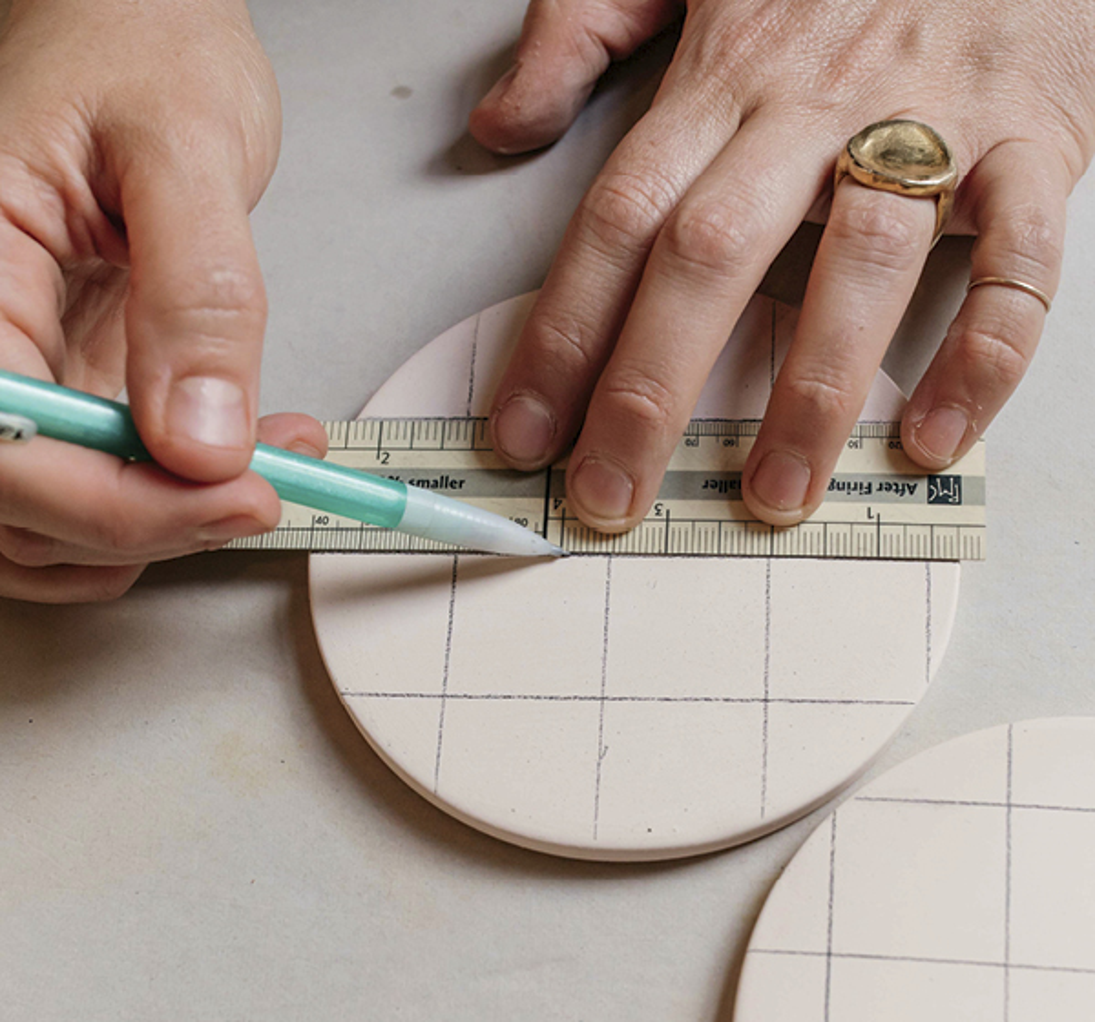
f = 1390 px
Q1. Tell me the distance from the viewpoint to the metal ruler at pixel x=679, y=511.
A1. 0.327 metres

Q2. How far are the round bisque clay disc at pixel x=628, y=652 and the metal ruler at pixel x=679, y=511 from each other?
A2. 0.036 metres

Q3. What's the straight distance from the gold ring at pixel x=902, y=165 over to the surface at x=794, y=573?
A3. 0.097 metres

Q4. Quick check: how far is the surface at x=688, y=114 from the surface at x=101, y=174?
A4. 0.138 metres

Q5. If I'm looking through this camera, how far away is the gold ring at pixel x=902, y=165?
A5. 0.319 metres

